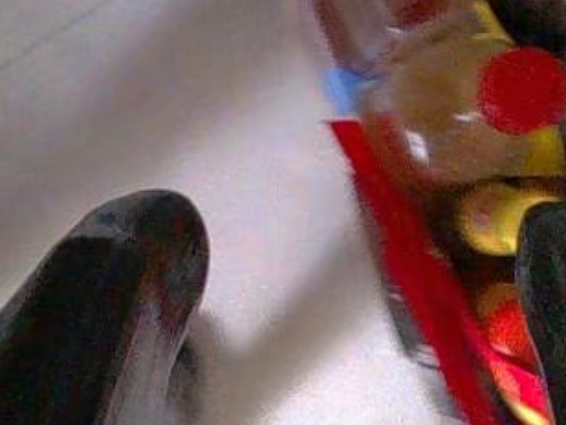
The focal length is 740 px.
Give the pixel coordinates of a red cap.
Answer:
(524, 87)

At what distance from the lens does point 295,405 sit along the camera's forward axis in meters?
0.661

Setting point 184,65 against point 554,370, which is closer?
point 554,370

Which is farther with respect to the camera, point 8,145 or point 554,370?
point 8,145

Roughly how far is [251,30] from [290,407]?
0.336 metres

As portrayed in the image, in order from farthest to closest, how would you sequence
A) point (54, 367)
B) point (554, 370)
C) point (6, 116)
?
point (6, 116), point (554, 370), point (54, 367)

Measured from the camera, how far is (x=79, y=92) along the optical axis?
64.5 centimetres

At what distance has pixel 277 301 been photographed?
65.9 centimetres

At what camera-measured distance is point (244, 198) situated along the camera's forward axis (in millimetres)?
657

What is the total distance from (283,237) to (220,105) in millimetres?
129

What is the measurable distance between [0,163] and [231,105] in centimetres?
20.5

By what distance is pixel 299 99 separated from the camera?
0.660 metres

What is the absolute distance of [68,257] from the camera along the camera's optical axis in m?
0.076

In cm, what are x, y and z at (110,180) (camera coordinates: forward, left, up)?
(64.8, 15.0, 2.8)

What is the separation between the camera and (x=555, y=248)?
9.0cm

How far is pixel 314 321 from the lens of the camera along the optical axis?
66.1 centimetres

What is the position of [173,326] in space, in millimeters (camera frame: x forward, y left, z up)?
(87, 13, -13)
